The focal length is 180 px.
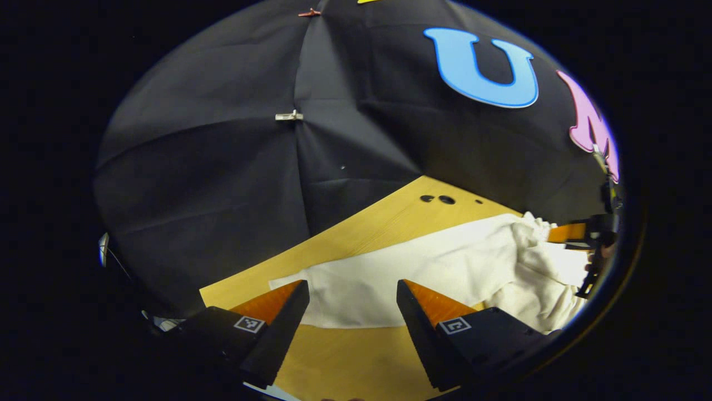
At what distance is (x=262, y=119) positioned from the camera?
465mm

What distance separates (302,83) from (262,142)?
0.290 metres

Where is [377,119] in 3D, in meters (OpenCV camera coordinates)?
(0.080, -0.343, 0.557)

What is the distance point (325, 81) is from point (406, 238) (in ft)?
2.122

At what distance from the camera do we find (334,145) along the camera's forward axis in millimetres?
608

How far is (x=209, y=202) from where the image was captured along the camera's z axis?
44.0 cm

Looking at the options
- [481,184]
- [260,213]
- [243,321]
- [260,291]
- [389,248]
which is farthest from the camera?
[260,213]

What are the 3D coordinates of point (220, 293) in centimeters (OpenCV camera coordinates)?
(-20.6, 15.4, 18.1)

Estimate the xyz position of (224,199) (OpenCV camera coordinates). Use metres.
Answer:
(-0.429, -0.023, 0.473)

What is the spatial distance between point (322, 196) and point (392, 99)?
18.65 inches

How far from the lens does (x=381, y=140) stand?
0.594m

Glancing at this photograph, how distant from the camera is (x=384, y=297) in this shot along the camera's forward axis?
8.56 inches

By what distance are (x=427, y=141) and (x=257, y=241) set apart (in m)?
0.727

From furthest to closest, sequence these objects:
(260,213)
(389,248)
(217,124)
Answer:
(260,213), (217,124), (389,248)

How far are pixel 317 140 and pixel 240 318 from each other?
2.063ft

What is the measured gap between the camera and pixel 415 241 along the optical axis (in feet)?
1.066

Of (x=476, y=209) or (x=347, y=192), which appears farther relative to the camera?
(x=347, y=192)

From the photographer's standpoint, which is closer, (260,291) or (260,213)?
(260,291)

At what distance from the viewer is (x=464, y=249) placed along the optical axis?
0.297 m

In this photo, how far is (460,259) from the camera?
0.274m

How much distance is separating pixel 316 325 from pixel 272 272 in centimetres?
11.7

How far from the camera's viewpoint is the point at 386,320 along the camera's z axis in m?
0.186

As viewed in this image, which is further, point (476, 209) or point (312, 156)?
point (312, 156)
